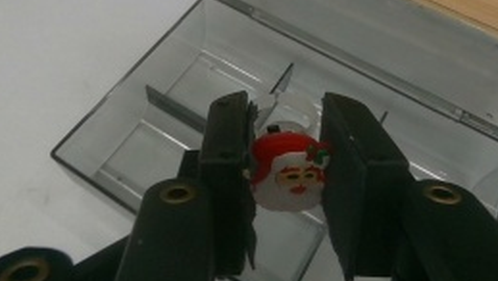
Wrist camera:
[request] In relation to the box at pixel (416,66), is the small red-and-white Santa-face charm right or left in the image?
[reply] left
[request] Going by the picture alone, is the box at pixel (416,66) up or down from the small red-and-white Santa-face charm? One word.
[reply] up
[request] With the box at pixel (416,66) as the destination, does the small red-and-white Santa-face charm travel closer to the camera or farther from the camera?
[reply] farther
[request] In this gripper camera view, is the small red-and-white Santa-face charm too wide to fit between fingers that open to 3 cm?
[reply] no
